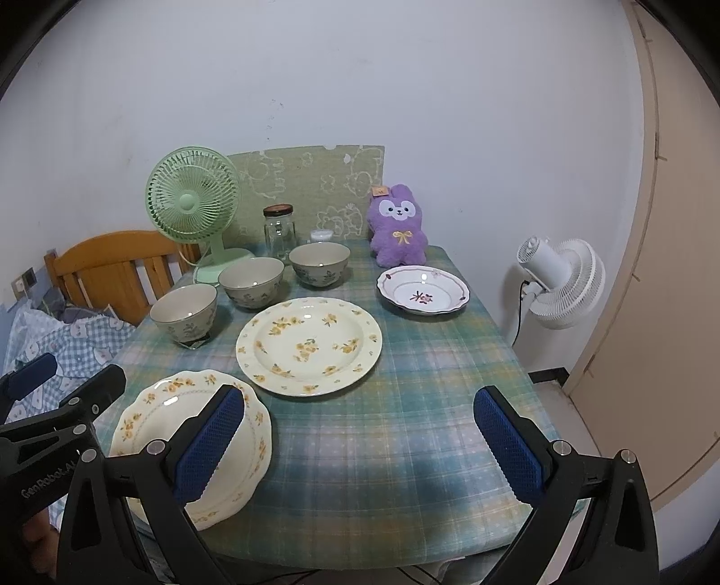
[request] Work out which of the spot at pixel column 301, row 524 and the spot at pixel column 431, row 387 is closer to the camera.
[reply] the spot at pixel column 301, row 524
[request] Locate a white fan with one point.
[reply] column 560, row 281
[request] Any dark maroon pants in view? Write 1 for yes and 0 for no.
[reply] 0
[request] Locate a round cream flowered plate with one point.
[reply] column 309, row 344
